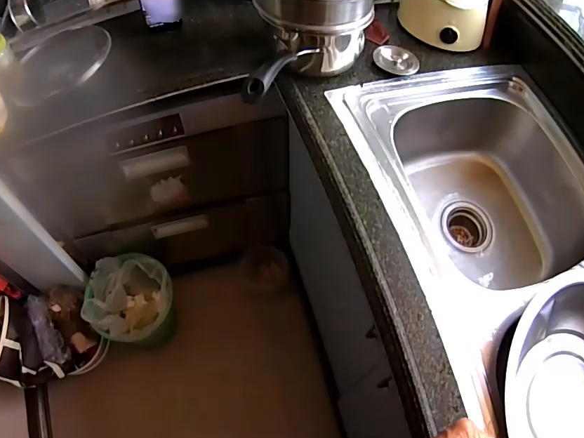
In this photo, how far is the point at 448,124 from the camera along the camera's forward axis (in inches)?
31.86

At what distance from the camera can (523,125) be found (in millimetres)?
740

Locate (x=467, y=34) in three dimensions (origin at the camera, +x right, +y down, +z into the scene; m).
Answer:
(0.359, -0.366, 0.753)

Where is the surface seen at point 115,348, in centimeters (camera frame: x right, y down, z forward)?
(-53.7, 39.8, 120.6)

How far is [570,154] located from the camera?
677 millimetres

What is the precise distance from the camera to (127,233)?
1.139 metres

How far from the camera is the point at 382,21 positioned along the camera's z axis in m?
0.835

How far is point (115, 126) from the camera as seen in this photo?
2.513 feet

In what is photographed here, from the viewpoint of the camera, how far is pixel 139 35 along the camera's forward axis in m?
0.776

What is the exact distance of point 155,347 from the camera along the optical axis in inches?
48.26

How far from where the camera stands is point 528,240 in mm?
769
